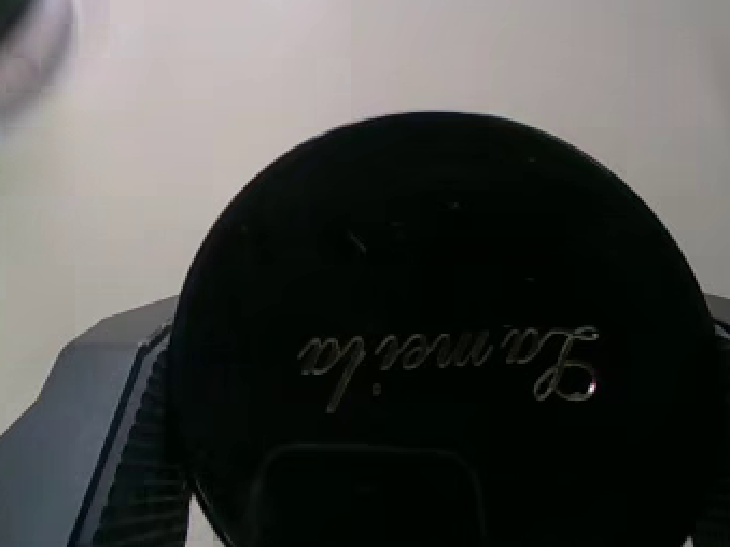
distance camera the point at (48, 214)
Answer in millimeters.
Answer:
146 millimeters.
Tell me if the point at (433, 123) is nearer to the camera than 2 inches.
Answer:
Nope.
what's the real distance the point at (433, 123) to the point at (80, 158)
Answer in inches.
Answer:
3.7 inches.
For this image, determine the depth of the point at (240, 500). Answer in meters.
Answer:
0.073 meters.
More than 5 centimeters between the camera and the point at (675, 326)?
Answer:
Yep.
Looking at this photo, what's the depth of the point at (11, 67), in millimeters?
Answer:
138 millimeters.
